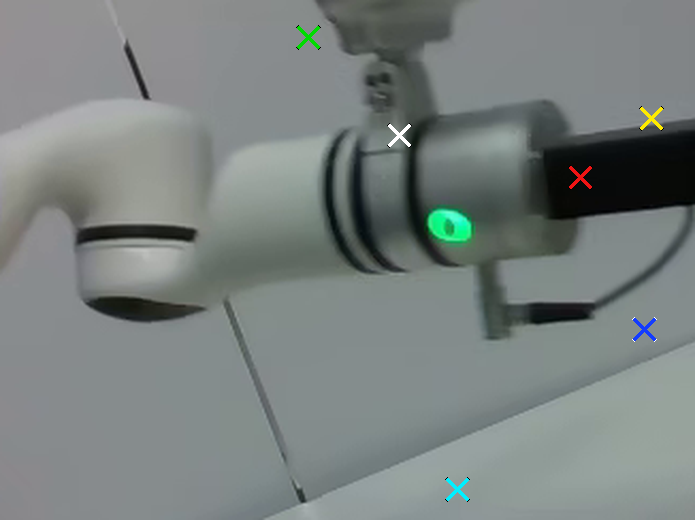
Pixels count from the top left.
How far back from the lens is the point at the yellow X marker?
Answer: Relative to the camera, the point at the yellow X marker sits at a depth of 897 mm.
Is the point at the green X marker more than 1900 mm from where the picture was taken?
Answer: Nope
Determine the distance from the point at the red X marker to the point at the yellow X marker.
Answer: A string stretched from the point at the red X marker to the point at the yellow X marker would measure 465 mm.
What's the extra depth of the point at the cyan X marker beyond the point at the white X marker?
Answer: Compared with the point at the white X marker, the point at the cyan X marker is farther from the lens by 297 mm.
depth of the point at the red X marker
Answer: The camera sees the point at the red X marker at a depth of 457 mm.
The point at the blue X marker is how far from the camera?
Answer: In camera coordinates, the point at the blue X marker has a depth of 915 mm.
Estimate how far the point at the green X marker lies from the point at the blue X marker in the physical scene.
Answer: A straight line from the point at the blue X marker to the point at the green X marker would be 313 mm long.
